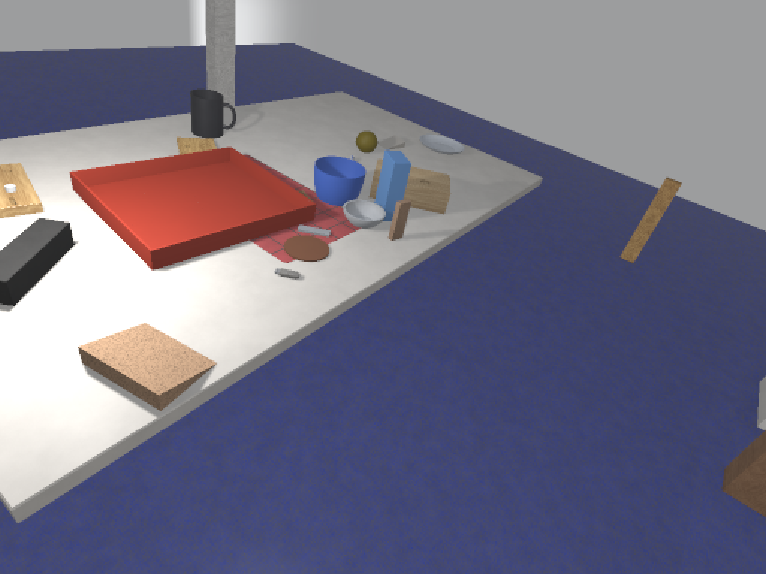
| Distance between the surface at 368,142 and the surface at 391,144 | 0.148 m |
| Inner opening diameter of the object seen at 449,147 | 0.151 m |
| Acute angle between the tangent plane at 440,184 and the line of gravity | 88 deg |
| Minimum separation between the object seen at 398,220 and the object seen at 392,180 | 0.063 m |
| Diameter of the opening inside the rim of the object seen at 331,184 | 0.121 m |
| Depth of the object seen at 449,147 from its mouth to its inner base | 0.017 m |
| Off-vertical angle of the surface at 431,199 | 1 deg |
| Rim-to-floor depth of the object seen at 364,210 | 0.030 m |
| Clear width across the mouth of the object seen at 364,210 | 0.092 m |
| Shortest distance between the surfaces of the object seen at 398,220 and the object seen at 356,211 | 0.030 m |
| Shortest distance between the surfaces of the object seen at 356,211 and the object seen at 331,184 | 0.020 m |
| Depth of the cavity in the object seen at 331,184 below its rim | 0.076 m |
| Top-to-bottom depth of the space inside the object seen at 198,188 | 0.037 m |
